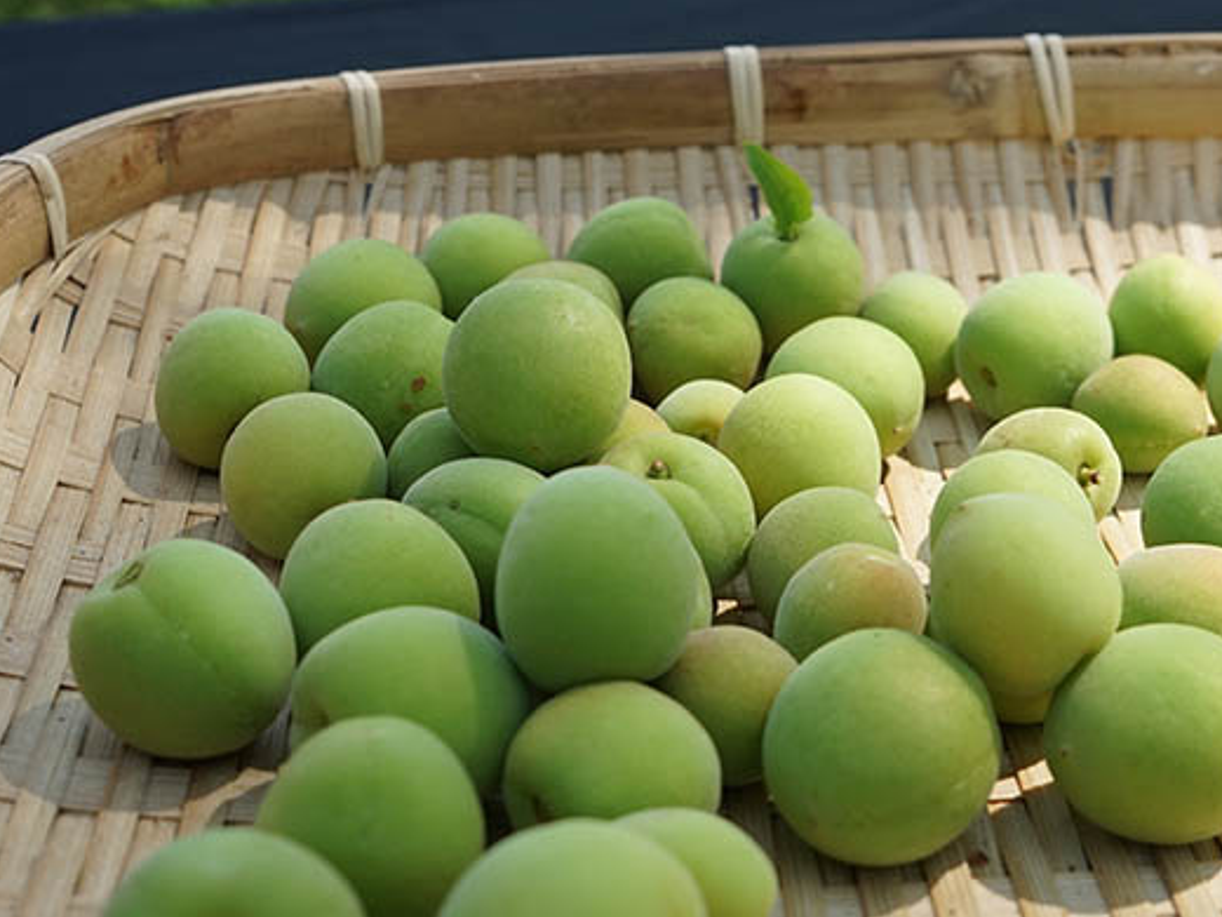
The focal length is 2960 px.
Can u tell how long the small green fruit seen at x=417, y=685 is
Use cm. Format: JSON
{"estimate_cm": 3.5}
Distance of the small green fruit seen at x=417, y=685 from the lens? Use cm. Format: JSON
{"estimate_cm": 43.8}
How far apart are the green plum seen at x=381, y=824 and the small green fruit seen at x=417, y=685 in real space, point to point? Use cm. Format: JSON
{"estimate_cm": 3.1}
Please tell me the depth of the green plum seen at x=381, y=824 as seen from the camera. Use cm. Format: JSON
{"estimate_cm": 41.1}
